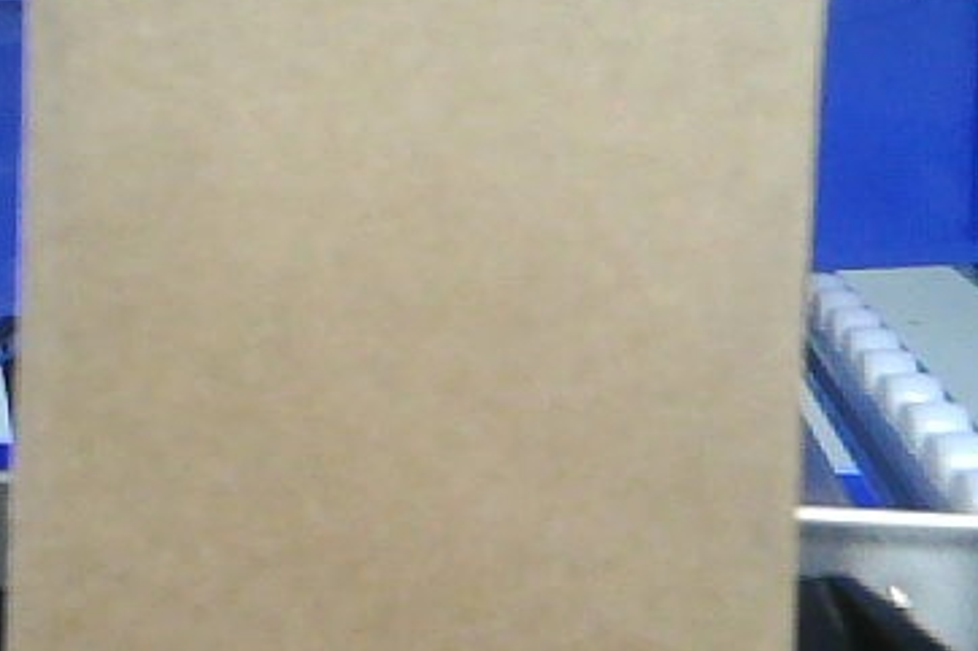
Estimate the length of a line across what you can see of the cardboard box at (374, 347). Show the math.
Actual size ≈ 4.8 cm
Endpoints: (19, 341), (800, 355)
Apparent size = sqrt((800 - 19)^2 + (355 - 341)^2) = 781 px
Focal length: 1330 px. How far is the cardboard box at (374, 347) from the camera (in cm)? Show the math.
Depth = focal length * actual size / apparent size = 1330 * 4.8 / 781 = 8.2 cm
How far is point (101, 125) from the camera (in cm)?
8.1
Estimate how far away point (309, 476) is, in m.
0.081
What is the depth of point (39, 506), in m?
0.083
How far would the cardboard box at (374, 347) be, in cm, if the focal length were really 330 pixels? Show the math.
Depth = focal length * actual size / apparent size = 330 * 4.8 / 781 = 2.0 cm
